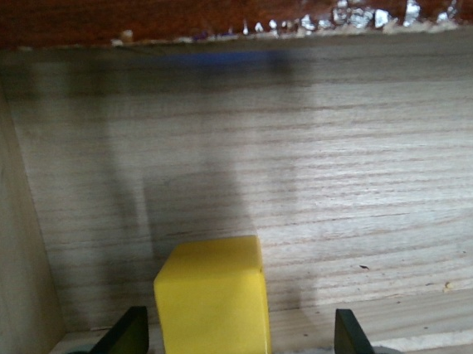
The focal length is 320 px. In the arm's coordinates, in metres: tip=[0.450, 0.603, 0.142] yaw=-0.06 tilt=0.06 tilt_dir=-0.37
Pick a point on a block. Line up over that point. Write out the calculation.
Block: pixel (216, 303)
Spot straight below the gripper: (244, 317)
Offset right in the picture ≈ -0.012 m
Offset up in the picture ≈ 0.016 m
Picture right, in the arm's axes = (cos(yaw), sin(yaw)) = (cos(-0.06), sin(-0.06)) = (0.998, -0.060)
Picture up, in the arm's axes = (-sin(yaw), cos(yaw)) = (0.060, 0.998)
Move = offset right × picture right + offset up × picture up = -0.012 × (0.998, -0.060) + 0.016 × (0.060, 0.998) = (-0.011, 0.017) m
New position = tip + move = (0.450, 0.603) + (-0.011, 0.017) = (0.439, 0.620) m
Distance to move = √((-0.011)² + 0.017²) = 0.02025 m
Lined up already (within 0.02 m)? 0.02025 ≥ 0.02, so no
